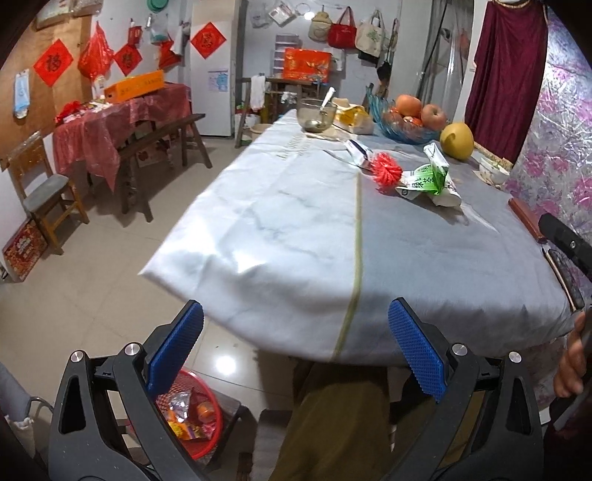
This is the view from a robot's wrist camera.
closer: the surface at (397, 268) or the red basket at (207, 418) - the surface at (397, 268)
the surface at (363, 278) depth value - 21 cm
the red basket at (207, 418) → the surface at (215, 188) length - 48 cm
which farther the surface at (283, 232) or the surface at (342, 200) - the surface at (342, 200)
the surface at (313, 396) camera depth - 23 cm
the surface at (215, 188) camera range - 30 cm
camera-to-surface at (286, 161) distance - 39 cm
